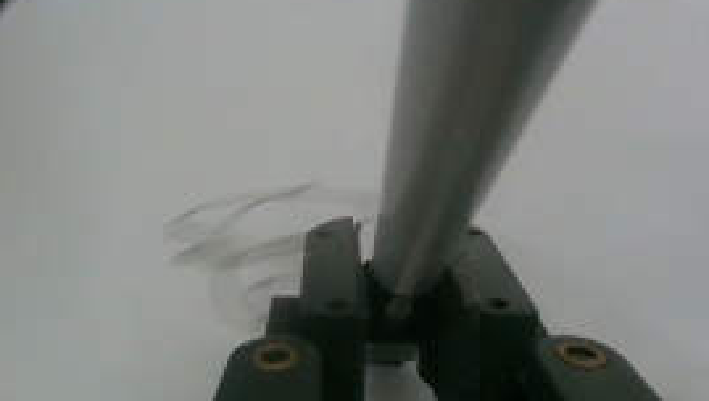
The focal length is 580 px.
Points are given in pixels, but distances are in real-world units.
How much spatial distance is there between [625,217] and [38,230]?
0.522 ft

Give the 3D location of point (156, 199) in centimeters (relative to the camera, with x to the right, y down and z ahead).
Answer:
(-5.4, 0.0, 15.7)

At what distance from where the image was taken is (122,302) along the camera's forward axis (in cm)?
14.7

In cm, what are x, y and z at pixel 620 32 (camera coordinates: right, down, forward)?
(6.2, -3.9, 13.7)

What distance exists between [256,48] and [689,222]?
11.7 centimetres

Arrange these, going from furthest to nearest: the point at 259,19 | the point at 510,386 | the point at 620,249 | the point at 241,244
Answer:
the point at 259,19 > the point at 241,244 > the point at 620,249 > the point at 510,386

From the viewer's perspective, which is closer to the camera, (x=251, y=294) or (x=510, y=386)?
(x=510, y=386)

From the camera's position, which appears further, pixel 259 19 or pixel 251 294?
pixel 259 19

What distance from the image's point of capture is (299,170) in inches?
5.64

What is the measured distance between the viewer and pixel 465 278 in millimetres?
83

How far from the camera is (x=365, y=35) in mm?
153

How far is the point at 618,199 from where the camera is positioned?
0.124 m

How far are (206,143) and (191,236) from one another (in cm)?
2.7

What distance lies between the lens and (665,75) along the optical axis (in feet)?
0.426

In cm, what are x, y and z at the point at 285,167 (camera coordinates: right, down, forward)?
(-1.7, -0.8, 14.5)

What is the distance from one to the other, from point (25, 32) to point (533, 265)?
198 millimetres

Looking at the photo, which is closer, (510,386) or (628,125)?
(510,386)

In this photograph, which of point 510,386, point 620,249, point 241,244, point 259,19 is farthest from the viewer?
point 259,19

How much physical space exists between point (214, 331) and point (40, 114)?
109 mm

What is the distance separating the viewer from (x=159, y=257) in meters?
0.148

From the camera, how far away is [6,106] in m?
0.199

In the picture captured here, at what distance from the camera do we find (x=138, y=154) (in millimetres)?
166
